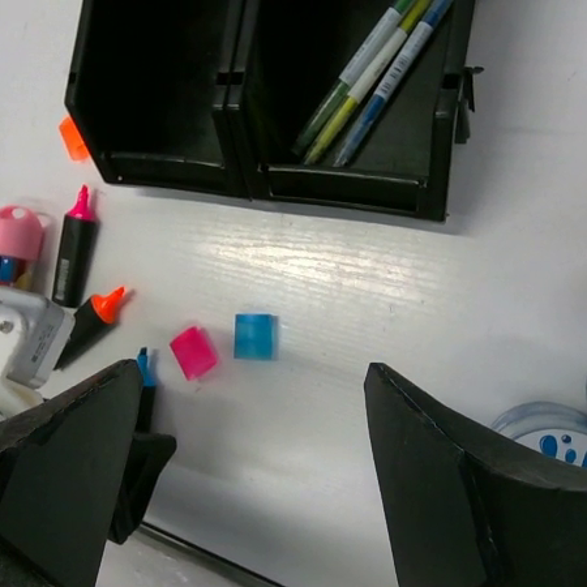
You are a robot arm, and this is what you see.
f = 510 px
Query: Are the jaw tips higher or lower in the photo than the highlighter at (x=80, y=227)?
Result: lower
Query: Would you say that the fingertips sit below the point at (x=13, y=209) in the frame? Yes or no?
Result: yes
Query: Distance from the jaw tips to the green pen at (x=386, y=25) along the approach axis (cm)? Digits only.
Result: 24.8
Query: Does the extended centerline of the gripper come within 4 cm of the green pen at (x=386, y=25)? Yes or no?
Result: no
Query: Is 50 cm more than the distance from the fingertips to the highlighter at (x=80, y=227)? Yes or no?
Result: yes
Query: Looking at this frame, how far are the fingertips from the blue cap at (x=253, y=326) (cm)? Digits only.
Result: 19.4
